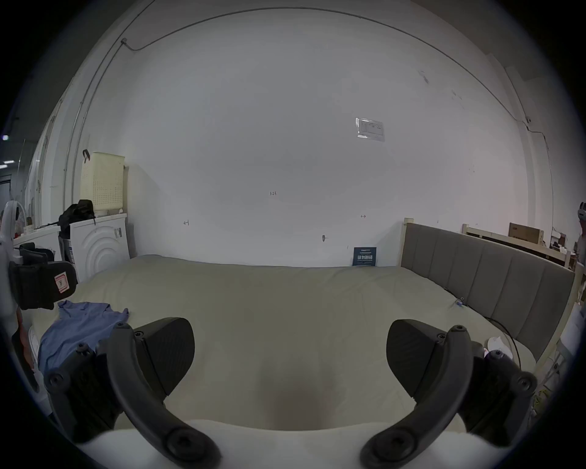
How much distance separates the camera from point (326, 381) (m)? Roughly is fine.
0.30

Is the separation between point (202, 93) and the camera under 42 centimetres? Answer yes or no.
no

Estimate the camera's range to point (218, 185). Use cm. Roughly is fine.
106

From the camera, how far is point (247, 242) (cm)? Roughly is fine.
112

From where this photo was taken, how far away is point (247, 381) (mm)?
293

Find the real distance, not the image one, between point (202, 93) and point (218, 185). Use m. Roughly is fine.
0.80

